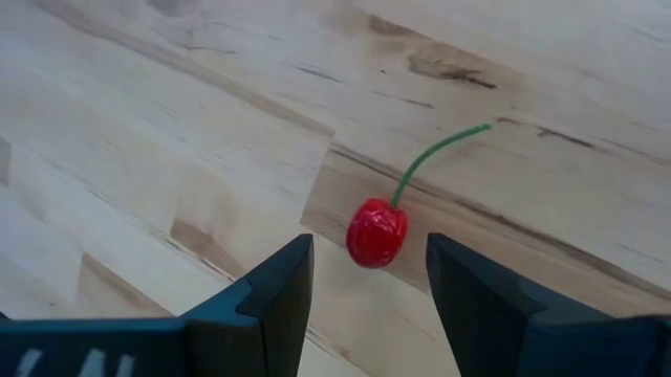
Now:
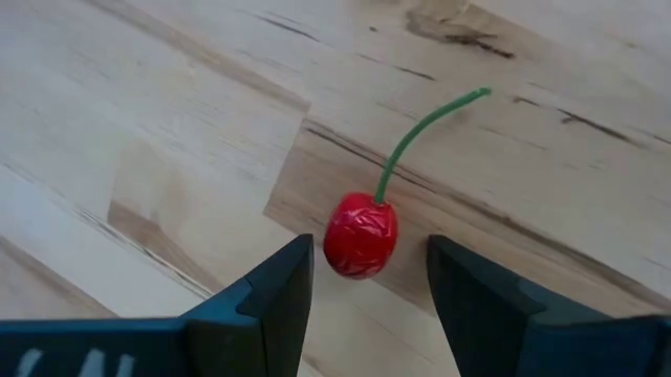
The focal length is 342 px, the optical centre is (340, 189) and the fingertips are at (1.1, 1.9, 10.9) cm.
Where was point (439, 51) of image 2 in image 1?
[437, 86]
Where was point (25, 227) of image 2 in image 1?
[103, 244]
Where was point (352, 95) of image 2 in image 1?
[370, 123]
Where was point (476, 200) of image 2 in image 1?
[473, 202]
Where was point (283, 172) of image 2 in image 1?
[315, 187]
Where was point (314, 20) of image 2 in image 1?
[336, 66]
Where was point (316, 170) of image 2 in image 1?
[341, 184]
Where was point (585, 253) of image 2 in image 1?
[572, 245]
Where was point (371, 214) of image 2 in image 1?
[386, 215]
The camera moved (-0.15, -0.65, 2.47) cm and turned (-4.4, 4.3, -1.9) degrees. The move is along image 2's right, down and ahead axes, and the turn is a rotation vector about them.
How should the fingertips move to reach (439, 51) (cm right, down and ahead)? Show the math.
In image 1: (437, 86)
Lens distortion: small
Corrected for the turn = (437, 86) rotated by (4.4, -4.3, 1.9) degrees = (416, 62)
Parallax in x = 416 − 439 = -23 px
Pixels from centre = 416 − 340 = 76 px
Depth = (focal length × move right − pixels from centre × move ahead) ÷ parallax = (342 × (-0.15) − 76 × 2.47) ÷ (-23) = (-51.3 − 187.72) ÷ (-23) = -239.02 ÷ (-23) = 10.4 cm
Right of the camera = (x − centre x) × depth ÷ focal length = (439 − 340) × 10.4 ÷ 342 = 3.0 cm
Down from the camera = (y − centre y) × depth ÷ focal length = (51 − 189) × 10.4 ÷ 342 = -4.2 cm
From the fingertips = (right, down, depth) − fingertips = (3.0, -4.2, 10.4) − (1.1, 1.9, 10.9) = (1.9, -6.1, -0.5) cm
Between the fingers? no
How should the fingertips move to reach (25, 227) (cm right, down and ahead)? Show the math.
In image 1: (103, 244)
Lens distortion: small
Corrected for the turn = (103, 244) rotated by (4.4, -4.3, 1.9) degrees = (64, 211)
Parallax in x = 64 − 25 = 39 px
Pixels from centre = 64 − 340 = -276 px
Depth = (focal length × move right − pixels from centre × move ahead) ÷ parallax = (342 × (-0.15) − (-276) × 2.47) ÷ 39 = (-51.3 − (-681.72)) ÷ 39 = 630.42 ÷ 39 = 16.2 cm
Right of the camera ≈ -15.2 cm
Down from the camera ≈ 1.8 cm
From the fingertips = (right, down, depth) − fingertips = (-15.2, 1.8, 16.2) − (1.1, 1.9, 10.9) = (-16.3, -0.1, 5.3) cm
Between the fingers? no
